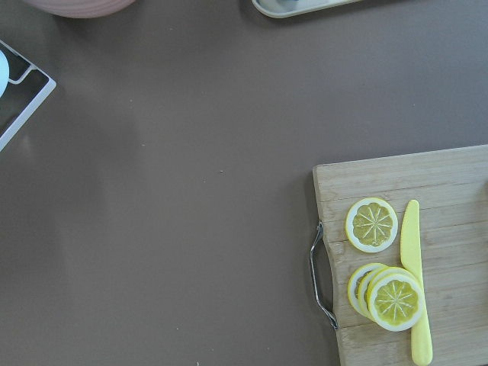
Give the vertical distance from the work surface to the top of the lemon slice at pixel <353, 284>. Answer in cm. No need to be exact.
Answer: 2 cm
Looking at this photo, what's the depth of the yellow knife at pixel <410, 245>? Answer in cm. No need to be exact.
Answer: 38 cm
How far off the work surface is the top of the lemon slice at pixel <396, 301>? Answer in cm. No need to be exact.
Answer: 3 cm
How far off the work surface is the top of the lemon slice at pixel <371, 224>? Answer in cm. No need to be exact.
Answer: 2 cm
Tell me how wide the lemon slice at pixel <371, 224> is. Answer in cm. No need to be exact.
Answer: 6 cm
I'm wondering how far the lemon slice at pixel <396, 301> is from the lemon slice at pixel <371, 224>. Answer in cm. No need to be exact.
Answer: 8 cm
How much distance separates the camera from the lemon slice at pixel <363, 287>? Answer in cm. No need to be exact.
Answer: 37 cm
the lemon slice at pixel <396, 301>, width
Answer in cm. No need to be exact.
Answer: 6 cm
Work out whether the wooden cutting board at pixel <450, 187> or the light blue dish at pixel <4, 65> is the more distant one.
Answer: the wooden cutting board
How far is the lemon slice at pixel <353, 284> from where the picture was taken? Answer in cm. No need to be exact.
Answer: 37 cm
